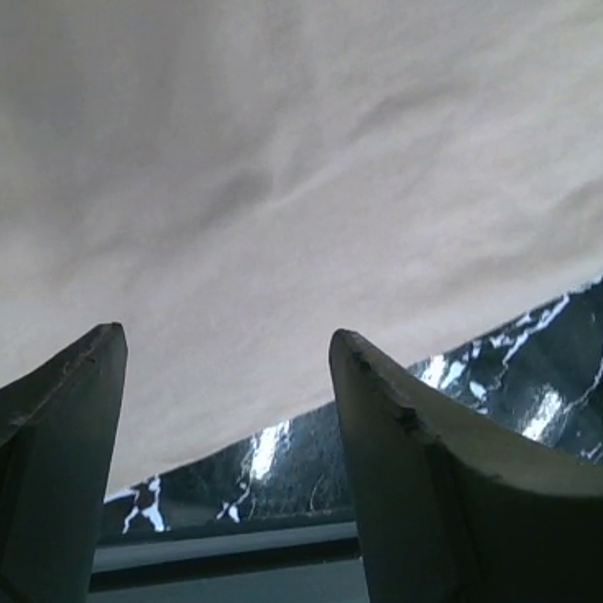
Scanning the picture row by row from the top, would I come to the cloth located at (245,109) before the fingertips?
Yes.
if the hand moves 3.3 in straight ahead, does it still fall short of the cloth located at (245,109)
No.
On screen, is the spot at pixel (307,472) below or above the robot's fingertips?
Below.
